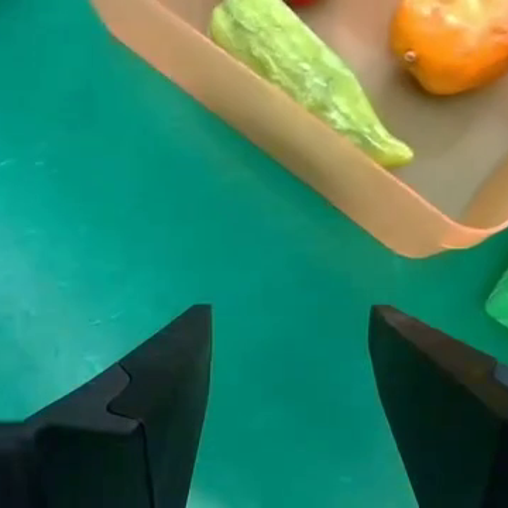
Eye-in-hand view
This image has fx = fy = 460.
How far must the arm move sideways so the gripper is aligned with the green cucumber located at (306, 74)?
12 mm right
Looking down the gripper's axis, how far ahead of the tips is the green cucumber located at (306, 74)?
130 mm
To aim at the green cucumber located at (306, 74), must I shift up or down in what my camera sees?
up
